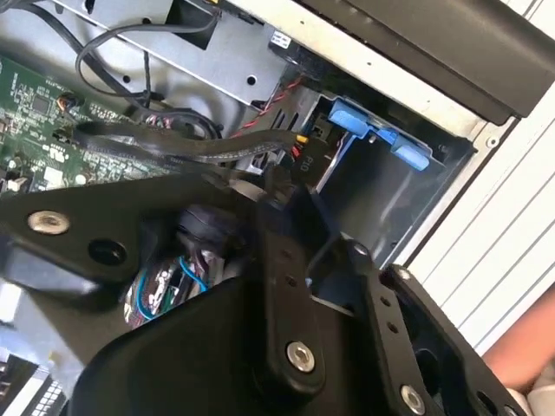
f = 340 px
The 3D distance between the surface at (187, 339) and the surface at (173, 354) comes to 0.004 m.
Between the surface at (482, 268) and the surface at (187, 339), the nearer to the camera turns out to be the surface at (187, 339).
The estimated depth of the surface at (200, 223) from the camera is 0.100 m.
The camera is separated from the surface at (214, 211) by 0.100 m.
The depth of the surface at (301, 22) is 0.118 m.
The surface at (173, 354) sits 0.061 m from the camera.
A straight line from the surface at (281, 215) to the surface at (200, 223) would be 0.028 m long.
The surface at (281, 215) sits 0.115 m from the camera.
